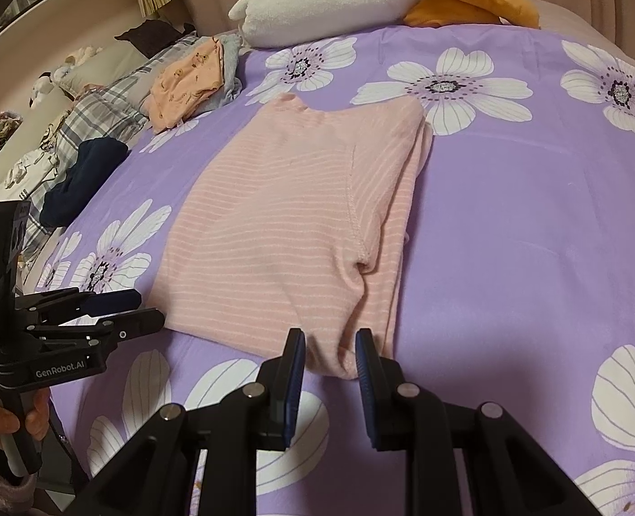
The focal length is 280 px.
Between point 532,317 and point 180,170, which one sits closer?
point 532,317

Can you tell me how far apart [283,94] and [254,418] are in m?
0.295

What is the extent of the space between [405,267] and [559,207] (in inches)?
5.20

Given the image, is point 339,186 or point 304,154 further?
point 304,154

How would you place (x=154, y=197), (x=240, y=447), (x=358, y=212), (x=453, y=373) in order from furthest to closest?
(x=154, y=197) → (x=358, y=212) → (x=453, y=373) → (x=240, y=447)

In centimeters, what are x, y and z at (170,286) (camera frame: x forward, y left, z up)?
(19.0, 11.2, -2.1)

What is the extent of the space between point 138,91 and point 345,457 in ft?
4.092

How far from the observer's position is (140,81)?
0.783 metres

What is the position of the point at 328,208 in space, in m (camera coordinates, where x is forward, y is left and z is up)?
(0.164, -0.006, 0.029)

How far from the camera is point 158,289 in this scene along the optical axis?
19.6 cm

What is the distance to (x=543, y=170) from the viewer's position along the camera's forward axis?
0.165 m

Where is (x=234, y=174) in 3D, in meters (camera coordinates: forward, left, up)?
(0.220, 0.070, 0.071)

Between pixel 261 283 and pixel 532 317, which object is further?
pixel 261 283

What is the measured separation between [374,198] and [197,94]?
0.580 meters

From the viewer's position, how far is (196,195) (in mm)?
215

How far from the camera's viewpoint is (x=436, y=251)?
0.510ft

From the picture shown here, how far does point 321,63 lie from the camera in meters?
0.437

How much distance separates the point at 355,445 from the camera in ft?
0.364

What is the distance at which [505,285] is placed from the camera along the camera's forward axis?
0.129 meters

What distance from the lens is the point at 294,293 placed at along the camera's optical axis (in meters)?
0.144

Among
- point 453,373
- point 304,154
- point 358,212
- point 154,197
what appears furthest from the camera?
point 154,197

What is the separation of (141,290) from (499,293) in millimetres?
294

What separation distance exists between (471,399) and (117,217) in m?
0.514
